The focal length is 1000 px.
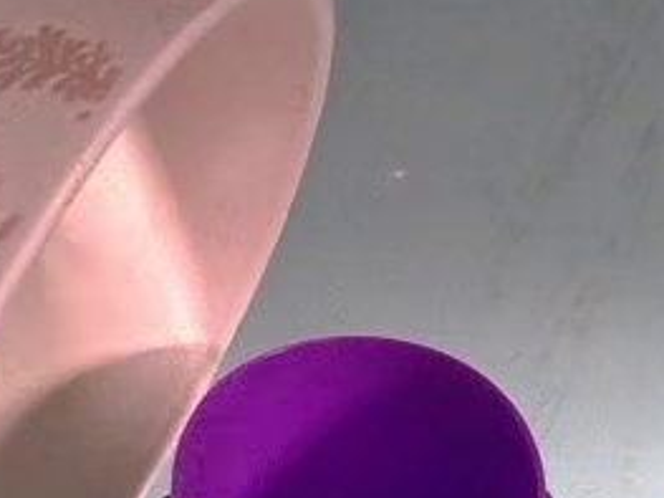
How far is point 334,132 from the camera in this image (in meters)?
0.758

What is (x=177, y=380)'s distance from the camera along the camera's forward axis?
226mm

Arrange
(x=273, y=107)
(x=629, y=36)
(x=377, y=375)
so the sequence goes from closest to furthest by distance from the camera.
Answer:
(x=377, y=375) → (x=273, y=107) → (x=629, y=36)

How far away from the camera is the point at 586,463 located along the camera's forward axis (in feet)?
2.425

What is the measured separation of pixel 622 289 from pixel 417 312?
0.148m

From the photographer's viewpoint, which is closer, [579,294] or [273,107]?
[273,107]

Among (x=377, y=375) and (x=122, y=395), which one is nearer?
(x=377, y=375)

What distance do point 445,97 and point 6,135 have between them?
65.5 centimetres

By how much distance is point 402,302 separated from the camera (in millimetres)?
754

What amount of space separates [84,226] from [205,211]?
0.089 feet

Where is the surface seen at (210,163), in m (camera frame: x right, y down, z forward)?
(-0.027, -0.019, 0.216)

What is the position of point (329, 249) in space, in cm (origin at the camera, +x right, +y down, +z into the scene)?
(-0.3, -0.1, 76.1)

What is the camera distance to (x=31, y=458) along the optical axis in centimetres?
20.7

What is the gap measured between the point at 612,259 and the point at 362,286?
0.600 ft

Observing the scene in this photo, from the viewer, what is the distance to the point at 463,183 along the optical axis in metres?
0.745

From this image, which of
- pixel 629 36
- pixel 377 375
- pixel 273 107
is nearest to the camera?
pixel 377 375

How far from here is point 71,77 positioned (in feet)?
0.367

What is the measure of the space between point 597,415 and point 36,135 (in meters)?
0.680

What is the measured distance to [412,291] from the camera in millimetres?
753

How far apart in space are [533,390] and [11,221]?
2.203 feet

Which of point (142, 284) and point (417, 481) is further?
point (142, 284)

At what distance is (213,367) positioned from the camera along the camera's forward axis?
0.760 ft

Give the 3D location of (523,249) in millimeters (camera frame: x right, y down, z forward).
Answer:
(140, -1, 741)
